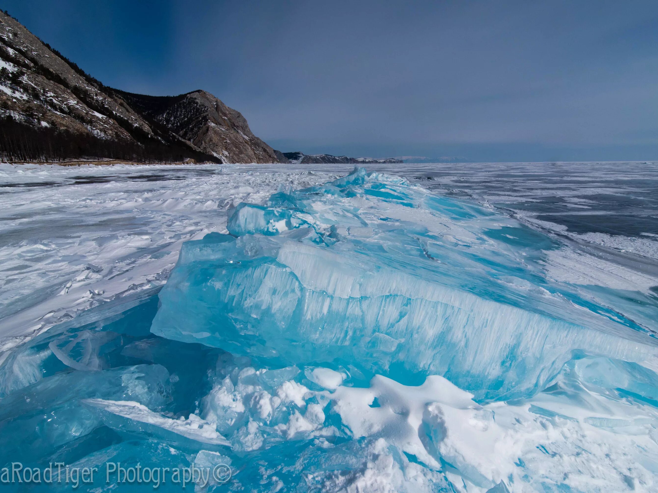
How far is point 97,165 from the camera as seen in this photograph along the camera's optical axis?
34.5 metres

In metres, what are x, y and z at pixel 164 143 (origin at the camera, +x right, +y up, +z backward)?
(-40.56, 25.63, -72.12)

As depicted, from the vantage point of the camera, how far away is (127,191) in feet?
38.4

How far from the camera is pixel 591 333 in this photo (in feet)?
6.18

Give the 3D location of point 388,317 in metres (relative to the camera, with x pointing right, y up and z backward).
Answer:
(0.42, -0.50, -2.01)

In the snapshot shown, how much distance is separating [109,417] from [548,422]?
2.38 meters

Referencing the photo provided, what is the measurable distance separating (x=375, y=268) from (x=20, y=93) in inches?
2726

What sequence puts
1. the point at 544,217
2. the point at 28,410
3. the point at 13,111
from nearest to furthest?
1. the point at 28,410
2. the point at 544,217
3. the point at 13,111

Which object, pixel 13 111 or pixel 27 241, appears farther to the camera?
pixel 13 111

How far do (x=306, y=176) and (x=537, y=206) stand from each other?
15.1m

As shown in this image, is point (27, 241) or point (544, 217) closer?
point (27, 241)

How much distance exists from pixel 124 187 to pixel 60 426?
14630mm

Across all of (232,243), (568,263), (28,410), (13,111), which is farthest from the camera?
(13,111)

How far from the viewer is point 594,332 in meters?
1.89

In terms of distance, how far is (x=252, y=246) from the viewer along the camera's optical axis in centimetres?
235

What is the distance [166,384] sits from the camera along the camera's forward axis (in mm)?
1858

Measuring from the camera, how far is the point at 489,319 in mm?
1977

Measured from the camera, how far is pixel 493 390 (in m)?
1.88

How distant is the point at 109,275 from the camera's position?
365 centimetres

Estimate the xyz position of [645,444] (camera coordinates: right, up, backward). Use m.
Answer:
(1.73, -1.08, -1.56)

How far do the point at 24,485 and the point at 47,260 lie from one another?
4020 millimetres

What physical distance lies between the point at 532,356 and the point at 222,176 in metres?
22.7

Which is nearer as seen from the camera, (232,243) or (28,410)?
(28,410)
